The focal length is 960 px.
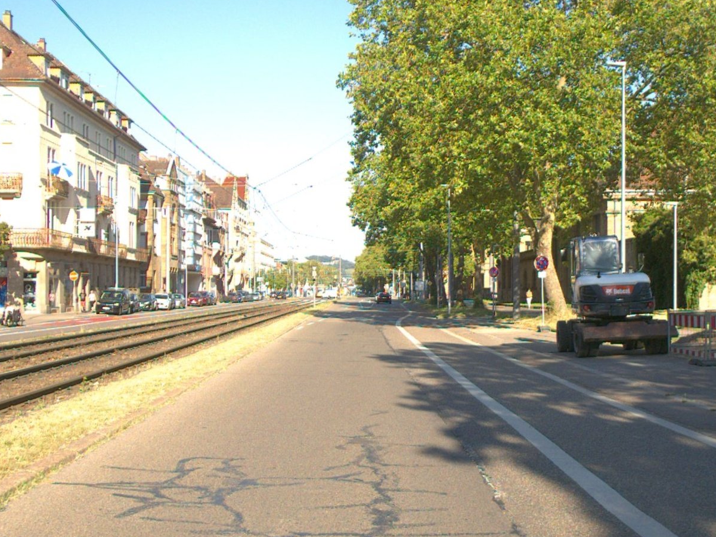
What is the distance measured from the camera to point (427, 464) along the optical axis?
28.4 ft

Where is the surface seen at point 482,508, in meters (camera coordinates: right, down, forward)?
(0.90, 1.66, 6.93)

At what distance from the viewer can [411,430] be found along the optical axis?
35.5 feet

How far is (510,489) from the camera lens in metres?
7.64

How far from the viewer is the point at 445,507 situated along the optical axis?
22.7ft

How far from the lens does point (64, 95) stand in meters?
71.9

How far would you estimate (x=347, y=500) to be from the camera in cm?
714

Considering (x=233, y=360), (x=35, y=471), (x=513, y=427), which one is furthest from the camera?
(x=233, y=360)

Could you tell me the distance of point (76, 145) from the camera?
2902 inches

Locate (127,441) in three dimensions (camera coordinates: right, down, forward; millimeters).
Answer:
(-2314, 1656, 9669)

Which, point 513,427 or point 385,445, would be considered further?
point 513,427

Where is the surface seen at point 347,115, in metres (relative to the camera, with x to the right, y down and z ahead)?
(-0.44, -6.46, 42.97)

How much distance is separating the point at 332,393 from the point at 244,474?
656cm

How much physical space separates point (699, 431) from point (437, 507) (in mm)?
5717

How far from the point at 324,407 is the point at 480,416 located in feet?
6.96

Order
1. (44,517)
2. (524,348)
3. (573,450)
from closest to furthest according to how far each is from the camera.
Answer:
1. (44,517)
2. (573,450)
3. (524,348)

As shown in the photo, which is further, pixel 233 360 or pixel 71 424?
pixel 233 360

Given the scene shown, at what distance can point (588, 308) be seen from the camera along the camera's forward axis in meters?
23.5

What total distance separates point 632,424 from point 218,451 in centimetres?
542

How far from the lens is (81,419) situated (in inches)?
425

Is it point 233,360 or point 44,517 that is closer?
point 44,517

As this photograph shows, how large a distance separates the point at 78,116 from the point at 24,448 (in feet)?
239

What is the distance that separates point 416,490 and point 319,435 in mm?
2861
